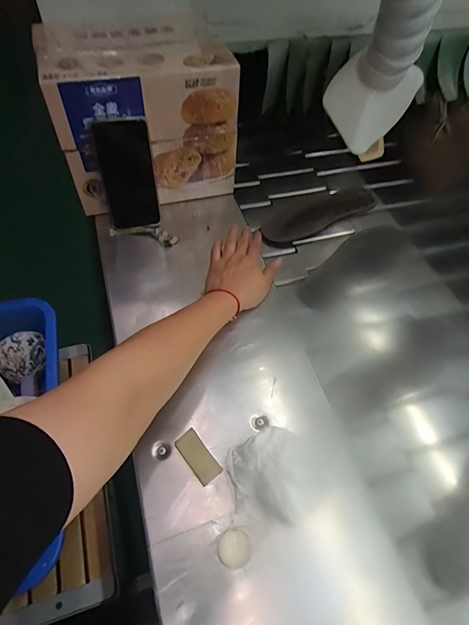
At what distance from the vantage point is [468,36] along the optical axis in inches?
31.11

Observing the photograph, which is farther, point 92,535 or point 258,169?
point 258,169

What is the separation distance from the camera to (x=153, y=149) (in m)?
0.566

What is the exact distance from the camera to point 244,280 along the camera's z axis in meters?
0.535

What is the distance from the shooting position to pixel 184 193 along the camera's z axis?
2.168 feet

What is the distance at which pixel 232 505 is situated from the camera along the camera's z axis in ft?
1.355

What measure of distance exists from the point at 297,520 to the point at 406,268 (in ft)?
1.465

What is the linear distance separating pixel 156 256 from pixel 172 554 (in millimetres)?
402

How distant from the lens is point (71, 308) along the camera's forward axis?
0.847m

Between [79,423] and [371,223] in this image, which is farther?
[371,223]

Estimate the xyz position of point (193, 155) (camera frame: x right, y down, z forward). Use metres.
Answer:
(-0.066, -0.256, 0.617)

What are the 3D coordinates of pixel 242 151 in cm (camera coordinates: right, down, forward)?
(1.8, -35.3, 82.6)

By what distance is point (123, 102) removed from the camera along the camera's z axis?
0.525 meters

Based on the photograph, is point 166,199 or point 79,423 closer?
point 79,423

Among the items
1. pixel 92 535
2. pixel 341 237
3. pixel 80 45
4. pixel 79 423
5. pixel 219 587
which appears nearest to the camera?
pixel 79 423

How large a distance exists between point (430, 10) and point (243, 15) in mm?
629

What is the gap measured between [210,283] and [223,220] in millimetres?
219

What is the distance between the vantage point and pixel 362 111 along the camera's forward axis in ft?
2.119

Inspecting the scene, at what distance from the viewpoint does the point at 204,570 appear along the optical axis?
0.381m

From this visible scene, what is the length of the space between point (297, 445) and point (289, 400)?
66mm

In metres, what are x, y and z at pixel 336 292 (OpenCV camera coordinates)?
(0.173, -0.033, 0.638)

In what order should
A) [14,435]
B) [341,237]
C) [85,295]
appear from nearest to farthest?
1. [14,435]
2. [341,237]
3. [85,295]

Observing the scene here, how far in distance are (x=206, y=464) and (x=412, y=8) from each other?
0.608 metres
